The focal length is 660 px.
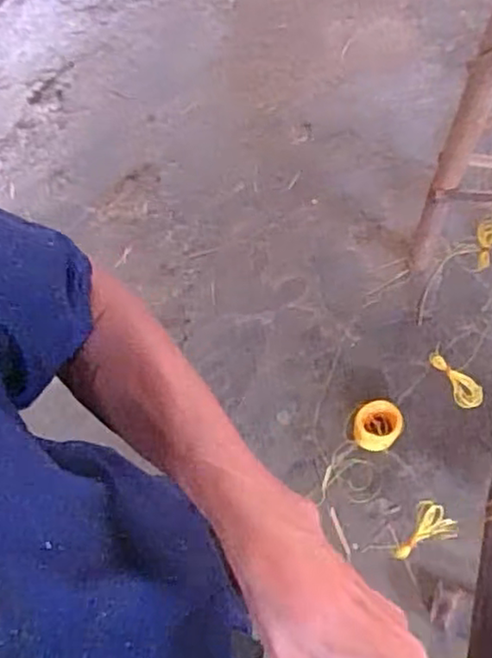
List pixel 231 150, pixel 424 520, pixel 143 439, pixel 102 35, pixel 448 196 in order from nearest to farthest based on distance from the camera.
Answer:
1. pixel 143 439
2. pixel 424 520
3. pixel 448 196
4. pixel 231 150
5. pixel 102 35

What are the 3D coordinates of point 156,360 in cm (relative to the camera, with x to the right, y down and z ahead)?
(-5.3, 1.9, 40.2)

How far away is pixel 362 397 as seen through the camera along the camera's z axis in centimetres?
149.3

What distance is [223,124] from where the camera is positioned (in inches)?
75.60

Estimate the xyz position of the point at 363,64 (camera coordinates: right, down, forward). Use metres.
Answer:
(0.363, -0.808, 1.971)

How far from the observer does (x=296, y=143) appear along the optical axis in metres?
1.858

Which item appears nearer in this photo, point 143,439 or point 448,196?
point 143,439

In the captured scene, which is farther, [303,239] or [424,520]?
[303,239]

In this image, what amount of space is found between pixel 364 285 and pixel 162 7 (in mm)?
1219

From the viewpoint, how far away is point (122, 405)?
1.322 feet

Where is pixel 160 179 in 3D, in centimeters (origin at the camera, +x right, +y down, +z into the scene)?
(-23.2, -41.2, 182.8)

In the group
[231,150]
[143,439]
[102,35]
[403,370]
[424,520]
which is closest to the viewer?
[143,439]

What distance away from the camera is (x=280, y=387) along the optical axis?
1574 millimetres

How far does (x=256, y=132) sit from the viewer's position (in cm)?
188.5

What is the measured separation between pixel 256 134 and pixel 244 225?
0.309m

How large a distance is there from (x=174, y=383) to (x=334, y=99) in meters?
1.724

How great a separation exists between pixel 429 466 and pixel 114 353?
1136 mm

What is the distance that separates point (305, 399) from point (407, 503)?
33.1cm

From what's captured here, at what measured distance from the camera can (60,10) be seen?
87.16 inches

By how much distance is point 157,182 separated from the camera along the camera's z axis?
1.827 m

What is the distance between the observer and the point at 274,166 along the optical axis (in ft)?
5.976

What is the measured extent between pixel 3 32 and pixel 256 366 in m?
1.410
